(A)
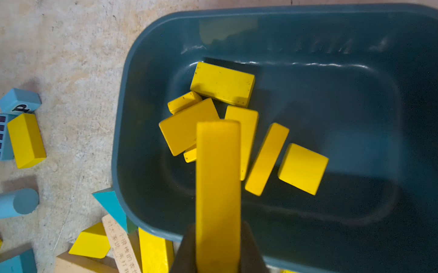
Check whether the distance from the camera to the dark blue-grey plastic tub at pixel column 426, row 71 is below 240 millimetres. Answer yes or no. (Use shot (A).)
yes

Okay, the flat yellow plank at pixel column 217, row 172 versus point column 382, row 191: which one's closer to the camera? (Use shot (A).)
the flat yellow plank at pixel column 217, row 172

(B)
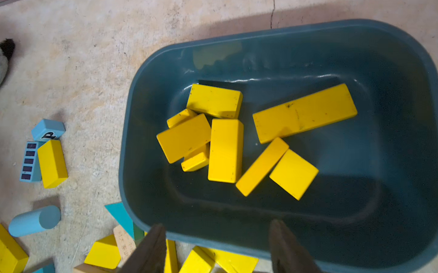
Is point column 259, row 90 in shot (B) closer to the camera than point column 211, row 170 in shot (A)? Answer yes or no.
no

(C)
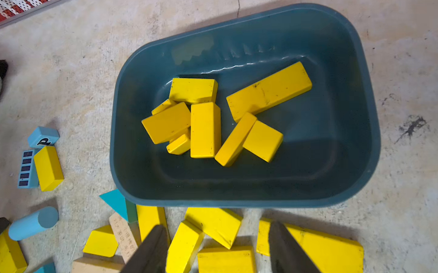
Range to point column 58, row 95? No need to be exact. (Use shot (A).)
263 millimetres

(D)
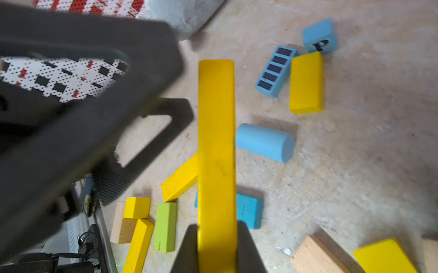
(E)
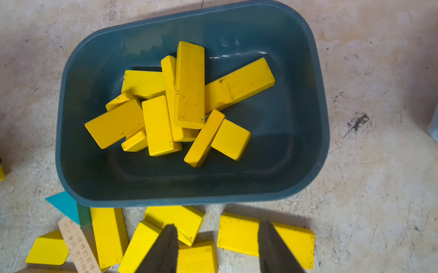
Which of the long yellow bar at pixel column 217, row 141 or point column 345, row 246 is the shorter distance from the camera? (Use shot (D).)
the long yellow bar at pixel column 217, row 141

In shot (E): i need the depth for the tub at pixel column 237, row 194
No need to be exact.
163 millimetres

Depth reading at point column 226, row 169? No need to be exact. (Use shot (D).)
80 millimetres

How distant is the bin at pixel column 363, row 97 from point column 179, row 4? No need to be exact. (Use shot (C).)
281 millimetres

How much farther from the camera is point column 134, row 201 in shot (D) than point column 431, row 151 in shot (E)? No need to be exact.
130 millimetres

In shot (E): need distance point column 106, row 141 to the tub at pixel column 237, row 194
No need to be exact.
146 millimetres

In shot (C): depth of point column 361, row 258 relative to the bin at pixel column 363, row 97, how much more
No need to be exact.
25 millimetres

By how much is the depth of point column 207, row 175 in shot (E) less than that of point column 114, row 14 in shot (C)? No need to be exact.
116 millimetres

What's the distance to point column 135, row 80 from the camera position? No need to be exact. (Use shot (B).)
202 millimetres

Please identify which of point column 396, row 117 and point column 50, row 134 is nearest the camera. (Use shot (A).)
point column 396, row 117

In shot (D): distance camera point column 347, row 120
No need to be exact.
198 millimetres

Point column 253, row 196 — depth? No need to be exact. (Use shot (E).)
160 millimetres

